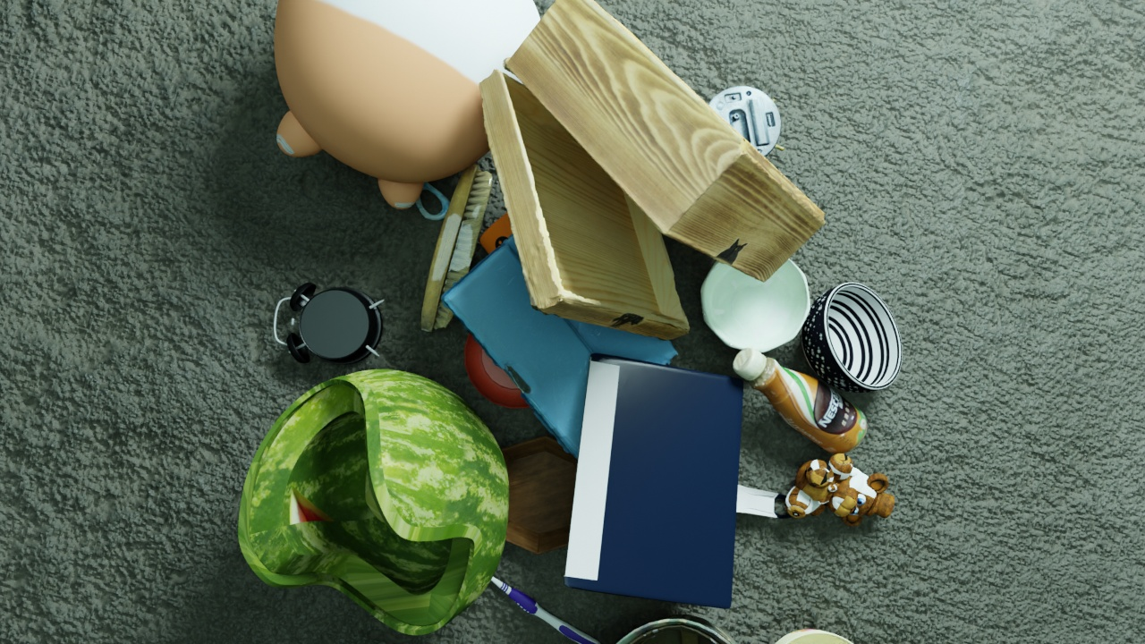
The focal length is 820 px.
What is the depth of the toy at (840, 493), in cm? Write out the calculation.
Edge pixels: (789, 490), (895, 504)
Real span across the line of sight ≈ 11.8 cm
Span in pixels = √((895 − 789)² + (504 − 490)²) = 107 px
Depth = focal length × real span ÷ span in pixels = 820 × 11.8 ÷ 107 = 90.4 cm
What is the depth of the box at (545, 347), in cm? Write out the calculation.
Edge pixels: (442, 298), (581, 437)
Real span across the line of sight ≈ 20.7 cm
Span in pixels = √((581 − 442)² + (437 − 298)²) = 197 px
Depth = focal length × real span ÷ span in pixels = 820 × 20.7 ÷ 197 = 86.2 cm
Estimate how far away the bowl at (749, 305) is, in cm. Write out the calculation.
Edge pixels: (700, 303), (811, 303)
Real span across the line of sight ≈ 12.3 cm
Span in pixels = 811 − 700 = 111 px
Depth = focal length × real span ÷ span in pixels = 820 × 12.3 ÷ 111 = 90.9 cm
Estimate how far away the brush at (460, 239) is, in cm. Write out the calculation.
Edge pixels: (480, 168), (429, 331)
Real span across the line of sight ≈ 19.1 cm
Span in pixels = √((480 − 429)² + (331 − 168)²) = 171 px
Depth = focal length × real span ÷ span in pixels = 820 × 19.1 ÷ 171 = 91.6 cm
